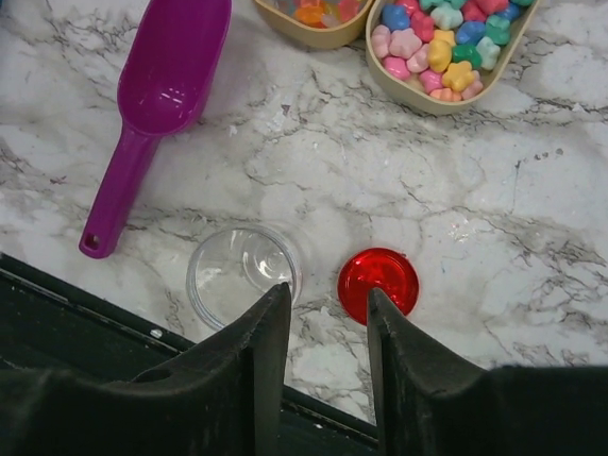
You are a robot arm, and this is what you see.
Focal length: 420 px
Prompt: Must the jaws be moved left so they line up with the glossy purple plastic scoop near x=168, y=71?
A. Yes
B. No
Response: A. Yes

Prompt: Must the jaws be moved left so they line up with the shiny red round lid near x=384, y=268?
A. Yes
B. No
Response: B. No

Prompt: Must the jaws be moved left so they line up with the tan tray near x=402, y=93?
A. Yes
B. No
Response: B. No

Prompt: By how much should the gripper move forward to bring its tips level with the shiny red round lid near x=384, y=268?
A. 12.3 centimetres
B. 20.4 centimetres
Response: A. 12.3 centimetres

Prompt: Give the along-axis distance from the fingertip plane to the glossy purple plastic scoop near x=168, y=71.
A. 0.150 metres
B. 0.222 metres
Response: B. 0.222 metres

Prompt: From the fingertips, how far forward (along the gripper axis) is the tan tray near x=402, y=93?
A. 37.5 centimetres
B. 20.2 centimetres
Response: B. 20.2 centimetres

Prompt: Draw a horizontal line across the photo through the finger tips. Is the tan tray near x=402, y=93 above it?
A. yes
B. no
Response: A. yes

